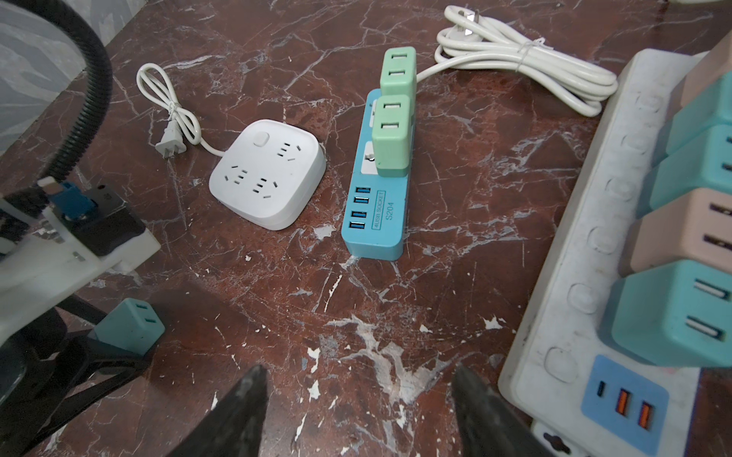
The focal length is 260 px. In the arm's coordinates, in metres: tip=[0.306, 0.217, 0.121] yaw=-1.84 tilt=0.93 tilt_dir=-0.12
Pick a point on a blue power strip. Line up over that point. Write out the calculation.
Blue power strip: pixel (374, 219)
Going straight down, the gripper lands at: (382, 370)
Error right in the image ≈ 0.002 m
Error up in the image ≈ 0.102 m
Image right, in the arm's axes = (cos(yaw), sin(yaw)) = (cos(-1.84), sin(-1.84)) = (-0.266, -0.964)
Image up, in the arm's axes = (-sin(yaw), cos(yaw)) = (0.964, -0.266)
Move = error right × image right + error up × image up = 0.002 × (-0.266, -0.964) + 0.102 × (0.964, -0.266) = (0.098, -0.029) m
New position = tip + move = (0.306, 0.217) + (0.098, -0.029) = (0.404, 0.188) m
Distance to move = √(0.098² + (-0.029)²) = 0.102 m
Lined up before the move (within 0.02 m)? 0.102 ≥ 0.02, so no
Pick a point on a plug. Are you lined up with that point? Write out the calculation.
Plug: pixel (169, 146)
Going straight down, the gripper lands at: (382, 370)
Error right in the image ≈ -0.247 m
Error up in the image ≈ 0.230 m
Image right, in the arm's axes = (cos(yaw), sin(yaw)) = (cos(-1.84), sin(-1.84)) = (-0.266, -0.964)
Image up, in the arm's axes = (-sin(yaw), cos(yaw)) = (0.964, -0.266)
Move = error right × image right + error up × image up = -0.247 × (-0.266, -0.964) + 0.230 × (0.964, -0.266) = (0.287, 0.177) m
New position = tip + move = (0.306, 0.217) + (0.287, 0.177) = (0.593, 0.394) m
Distance to move = √(0.287² + 0.177²) = 0.337 m
Lined up (within 0.02 m)? 0.337 ≥ 0.02, so no
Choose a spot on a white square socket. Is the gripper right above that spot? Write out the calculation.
White square socket: pixel (270, 168)
Going straight down, the gripper lands at: (382, 370)
Error right in the image ≈ -0.097 m
Error up in the image ≈ 0.165 m
Image right, in the arm's axes = (cos(yaw), sin(yaw)) = (cos(-1.84), sin(-1.84)) = (-0.266, -0.964)
Image up, in the arm's axes = (-sin(yaw), cos(yaw)) = (0.964, -0.266)
Move = error right × image right + error up × image up = -0.097 × (-0.266, -0.964) + 0.165 × (0.964, -0.266) = (0.185, 0.050) m
New position = tip + move = (0.306, 0.217) + (0.185, 0.050) = (0.491, 0.267) m
Distance to move = √(0.185² + 0.050²) = 0.192 m
Lined up (within 0.02 m)? 0.192 ≥ 0.02, so no
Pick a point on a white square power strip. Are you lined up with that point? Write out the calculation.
White square power strip: pixel (557, 346)
Going straight down, the gripper lands at: (382, 370)
Error right in the image ≈ 0.110 m
Error up in the image ≈ 0.013 m
Image right, in the arm's axes = (cos(yaw), sin(yaw)) = (cos(-1.84), sin(-1.84)) = (-0.266, -0.964)
Image up, in the arm's axes = (-sin(yaw), cos(yaw)) = (0.964, -0.266)
Move = error right × image right + error up × image up = 0.110 × (-0.266, -0.964) + 0.013 × (0.964, -0.266) = (-0.017, -0.109) m
New position = tip + move = (0.306, 0.217) + (-0.017, -0.109) = (0.289, 0.108) m
Distance to move = √((-0.017)² + (-0.109)²) = 0.110 m
Lined up (within 0.02 m)? 0.110 ≥ 0.02, so no
